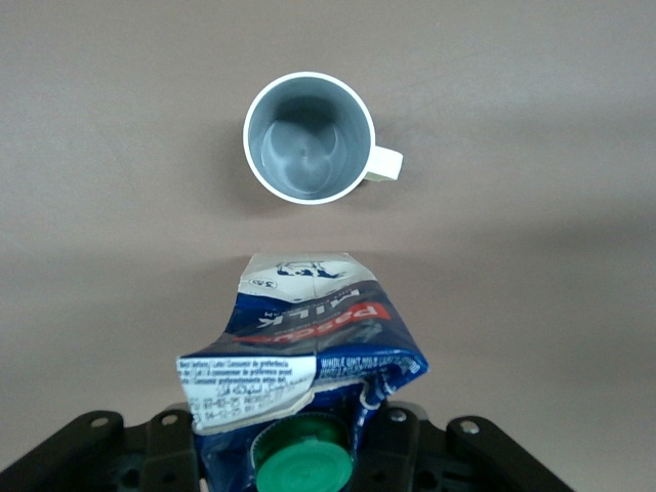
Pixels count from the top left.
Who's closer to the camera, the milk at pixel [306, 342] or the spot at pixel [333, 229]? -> milk at pixel [306, 342]
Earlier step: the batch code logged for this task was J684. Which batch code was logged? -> Batch code J684
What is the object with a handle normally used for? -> It is normally used for drinking beverages such as coffee or tea.
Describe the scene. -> A white mug with a grey-blue interior stands on a plain beige-grey surface, seen from above. Below it, a black gripper holds a crumpled blue and white milk carton with a green cap.
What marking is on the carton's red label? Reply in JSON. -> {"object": "carton", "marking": "white lettering on a red label"}
